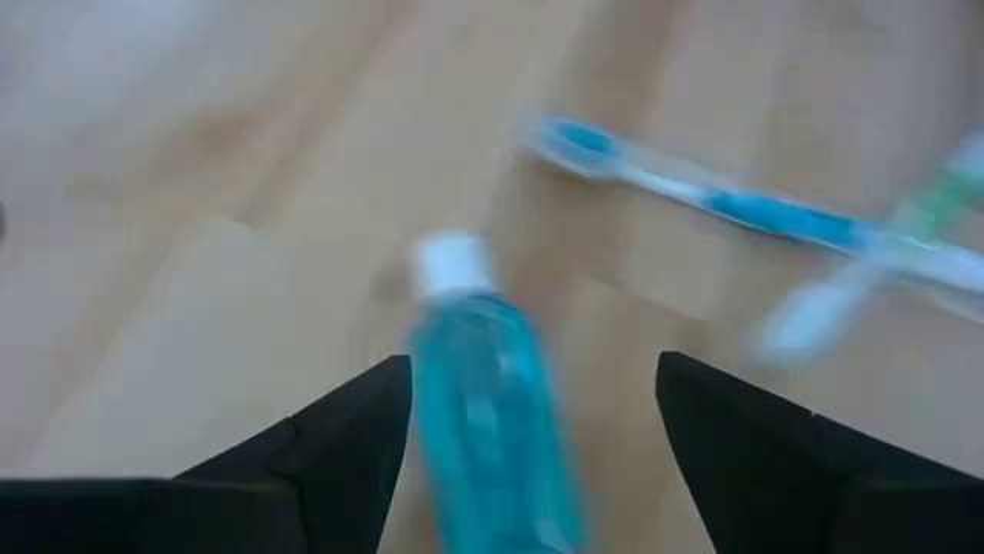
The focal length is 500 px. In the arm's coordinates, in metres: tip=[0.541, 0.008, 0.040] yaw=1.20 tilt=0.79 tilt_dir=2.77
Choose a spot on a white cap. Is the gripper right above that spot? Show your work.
White cap: pixel (452, 262)
Spot straight below the gripper: (533, 396)
Offset right in the image ≈ -0.023 m
Offset up in the image ≈ 0.039 m
Image right, in the arm's axes = (cos(yaw), sin(yaw)) = (cos(1.20), sin(1.20)) = (0.362, 0.932)
Image up, in the arm's axes = (-sin(yaw), cos(yaw)) = (-0.932, 0.362)
Move = offset right × image right + offset up × image up = -0.023 × (0.362, 0.932) + 0.039 × (-0.932, 0.362) = (-0.045, -0.007) m
Goal = tip + move = (0.541, 0.008) + (-0.045, -0.007) = (0.496, 0.001) m
Length of the move = √((-0.045)² + (-0.007)²) = 0.046 m
Lined up (within 0.02 m)? 0.046 ≥ 0.02, so no
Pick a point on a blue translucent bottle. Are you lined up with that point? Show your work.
Blue translucent bottle: pixel (508, 505)
Spot straight below the gripper: (533, 396)
Offset right in the image ≈ -0.007 m
Offset up in the image ≈ -0.026 m
Image right, in the arm's axes = (cos(yaw), sin(yaw)) = (cos(1.20), sin(1.20)) = (0.362, 0.932)
Image up, in the arm's axes = (-sin(yaw), cos(yaw)) = (-0.932, 0.362)
Move = offset right × image right + offset up × image up = -0.007 × (0.362, 0.932) + (-0.026) × (-0.932, 0.362) = (0.022, -0.016) m
Goal = tip + move = (0.541, 0.008) + (0.022, -0.016) = (0.563, -0.008) m
Length of the move = √(0.022² + (-0.016)²) = 0.027 m
Lined up (within 0.02 m)? 0.027 ≥ 0.02, so no
